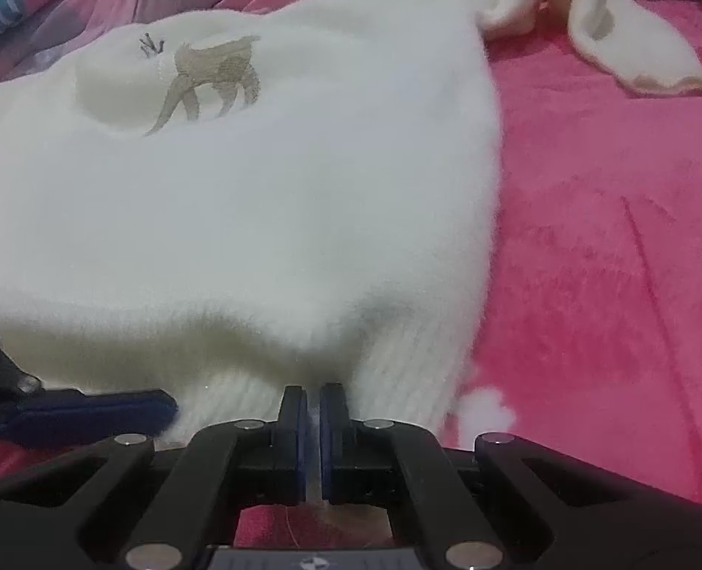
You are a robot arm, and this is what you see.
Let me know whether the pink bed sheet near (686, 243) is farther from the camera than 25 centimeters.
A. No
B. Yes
A
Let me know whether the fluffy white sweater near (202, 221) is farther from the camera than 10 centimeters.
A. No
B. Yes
B
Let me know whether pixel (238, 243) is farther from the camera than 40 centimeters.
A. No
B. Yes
A
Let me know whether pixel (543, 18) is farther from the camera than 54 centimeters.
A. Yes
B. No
B
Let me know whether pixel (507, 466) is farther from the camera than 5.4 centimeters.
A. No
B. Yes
B
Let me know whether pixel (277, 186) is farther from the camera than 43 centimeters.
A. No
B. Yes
A
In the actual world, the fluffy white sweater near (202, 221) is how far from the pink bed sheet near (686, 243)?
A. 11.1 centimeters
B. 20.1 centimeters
B
